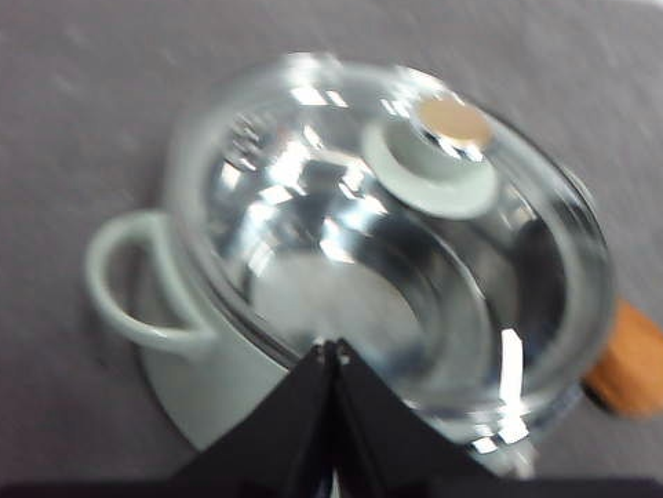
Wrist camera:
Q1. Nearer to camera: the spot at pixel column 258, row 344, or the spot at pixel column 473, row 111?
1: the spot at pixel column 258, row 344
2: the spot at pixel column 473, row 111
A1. 1

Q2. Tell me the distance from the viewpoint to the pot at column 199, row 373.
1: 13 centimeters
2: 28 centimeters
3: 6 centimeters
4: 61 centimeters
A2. 2

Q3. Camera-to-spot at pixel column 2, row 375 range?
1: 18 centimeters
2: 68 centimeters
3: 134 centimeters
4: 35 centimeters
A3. 4

